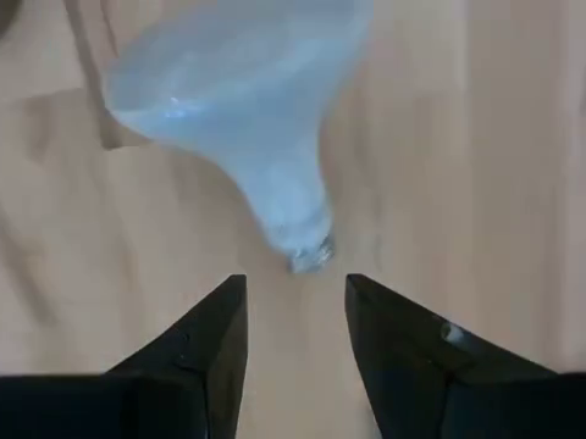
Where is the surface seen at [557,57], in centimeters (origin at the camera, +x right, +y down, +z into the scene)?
(11.2, -6.9, 17.6)

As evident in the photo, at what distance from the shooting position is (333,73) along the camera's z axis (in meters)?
0.169

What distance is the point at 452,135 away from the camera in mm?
182

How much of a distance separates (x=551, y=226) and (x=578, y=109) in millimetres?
54

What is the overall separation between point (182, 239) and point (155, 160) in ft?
0.131

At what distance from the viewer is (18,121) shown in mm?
169

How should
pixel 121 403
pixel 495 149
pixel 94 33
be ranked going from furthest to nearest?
1. pixel 495 149
2. pixel 94 33
3. pixel 121 403

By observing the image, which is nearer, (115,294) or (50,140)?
(50,140)

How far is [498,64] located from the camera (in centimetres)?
17.5

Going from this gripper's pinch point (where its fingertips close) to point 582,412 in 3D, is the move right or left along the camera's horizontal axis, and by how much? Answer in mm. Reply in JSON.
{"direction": "right", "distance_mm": 26}

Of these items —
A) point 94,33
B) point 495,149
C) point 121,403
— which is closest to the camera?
point 121,403

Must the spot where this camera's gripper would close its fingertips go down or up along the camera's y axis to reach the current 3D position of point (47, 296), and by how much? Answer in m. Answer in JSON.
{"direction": "down", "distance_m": 0.021}

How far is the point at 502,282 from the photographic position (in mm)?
202

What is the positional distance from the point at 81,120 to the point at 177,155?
46 mm

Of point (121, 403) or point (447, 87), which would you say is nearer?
point (121, 403)

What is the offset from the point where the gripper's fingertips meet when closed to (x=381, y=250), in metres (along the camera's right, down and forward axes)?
(0.040, -0.004, 0.085)

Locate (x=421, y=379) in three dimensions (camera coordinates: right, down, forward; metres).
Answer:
(0.022, 0.027, 0.068)

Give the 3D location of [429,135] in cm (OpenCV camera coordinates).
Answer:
(6.1, -3.7, 18.2)

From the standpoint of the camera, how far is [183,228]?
186mm

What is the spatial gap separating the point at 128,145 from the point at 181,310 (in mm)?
85

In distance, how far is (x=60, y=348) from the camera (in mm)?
200

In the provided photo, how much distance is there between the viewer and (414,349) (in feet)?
0.228

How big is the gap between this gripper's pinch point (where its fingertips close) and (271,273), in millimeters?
87

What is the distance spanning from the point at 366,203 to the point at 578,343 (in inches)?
5.33

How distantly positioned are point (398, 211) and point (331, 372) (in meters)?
0.093

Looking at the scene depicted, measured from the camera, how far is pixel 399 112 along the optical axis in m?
0.178
